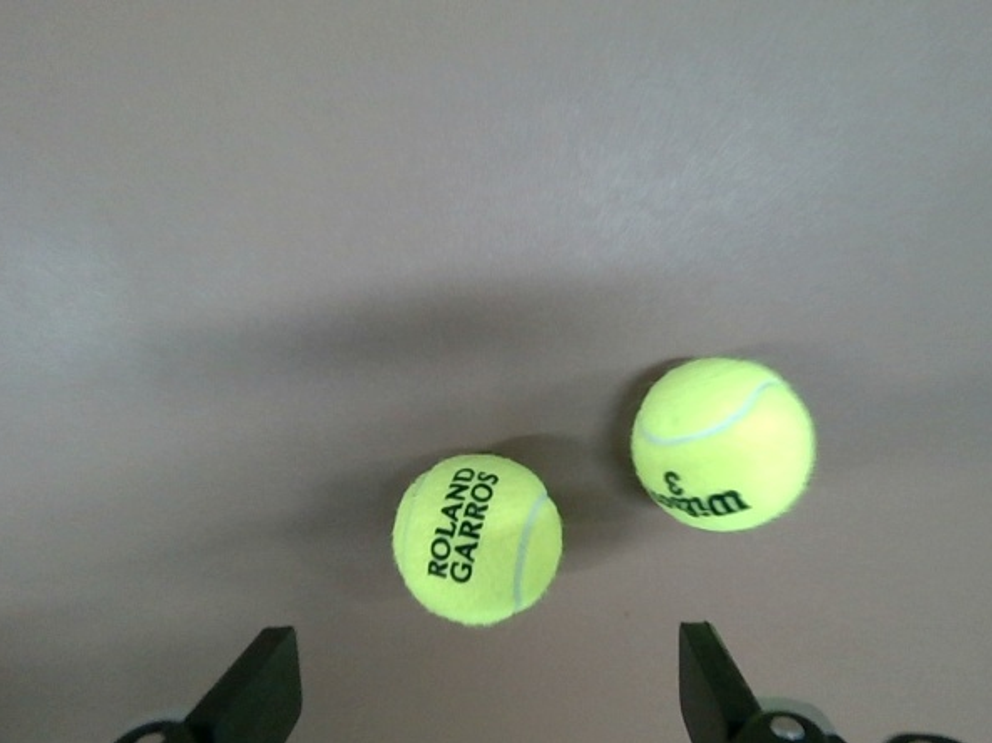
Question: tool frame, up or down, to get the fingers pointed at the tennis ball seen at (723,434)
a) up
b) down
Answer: a

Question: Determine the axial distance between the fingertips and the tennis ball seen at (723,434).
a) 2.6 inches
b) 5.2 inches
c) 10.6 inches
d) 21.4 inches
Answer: a

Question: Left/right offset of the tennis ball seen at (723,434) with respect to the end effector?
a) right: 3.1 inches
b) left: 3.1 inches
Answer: a

